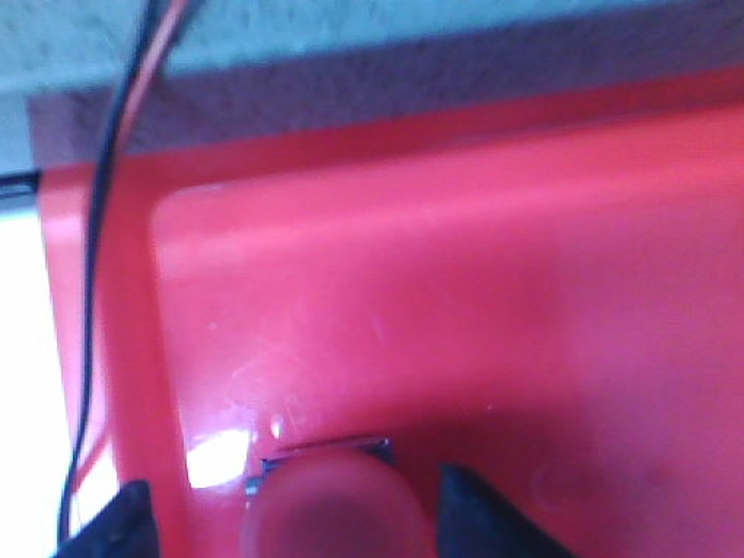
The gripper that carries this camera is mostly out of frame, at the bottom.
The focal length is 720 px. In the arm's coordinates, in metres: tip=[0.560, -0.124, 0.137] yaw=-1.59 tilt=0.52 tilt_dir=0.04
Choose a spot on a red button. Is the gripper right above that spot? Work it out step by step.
Red button: pixel (331, 533)
Where the gripper would land: (313, 516)
Gap right in the image ≈ 0.004 m
Gap up in the image ≈ -0.004 m
Image right, in the arm's axes = (cos(yaw), sin(yaw)) = (cos(-1.59), sin(-1.59)) = (-0.019, -1.000)
Image up, in the arm's axes = (-sin(yaw), cos(yaw)) = (1.000, -0.019)
Move = gap right × image right + gap up × image up = 0.004 × (-0.019, -1.000) + (-0.004) × (1.000, -0.019) = (-0.004, -0.004) m
Goal = tip + move = (0.560, -0.124) + (-0.004, -0.004) = (0.556, -0.128) m
Length of the move = √((-0.004)² + (-0.004)²) = 0.006 m
Lined up (within 0.02 m)? 0.006 < 0.02, so yes
